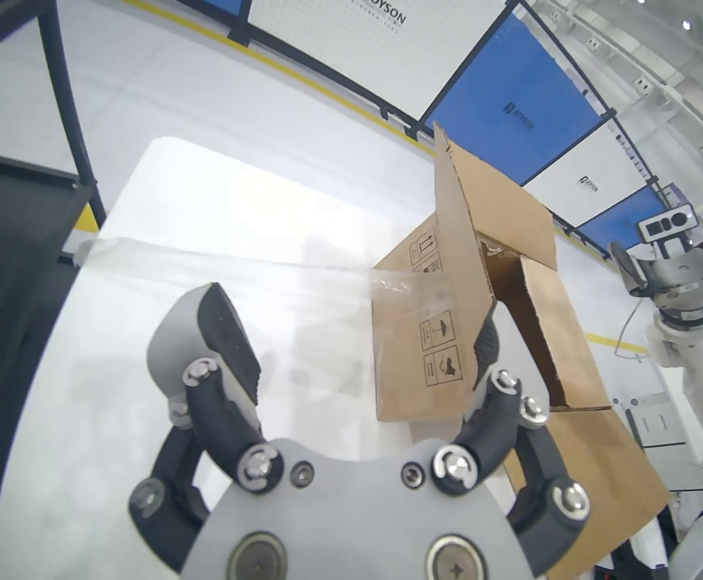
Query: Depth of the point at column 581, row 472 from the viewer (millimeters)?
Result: approx. 214 millimeters
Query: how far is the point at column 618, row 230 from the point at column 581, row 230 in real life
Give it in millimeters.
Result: approx. 615 millimeters
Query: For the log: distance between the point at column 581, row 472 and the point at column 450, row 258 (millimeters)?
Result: approx. 226 millimeters
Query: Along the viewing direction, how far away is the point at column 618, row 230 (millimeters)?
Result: approx. 3394 millimeters
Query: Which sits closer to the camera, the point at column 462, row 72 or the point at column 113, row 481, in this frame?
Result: the point at column 113, row 481
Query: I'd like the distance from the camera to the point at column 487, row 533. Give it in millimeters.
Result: approx. 48 millimeters
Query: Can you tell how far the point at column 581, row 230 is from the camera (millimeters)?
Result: approx. 3362 millimeters
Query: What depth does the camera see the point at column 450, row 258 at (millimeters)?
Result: approx. 268 millimeters
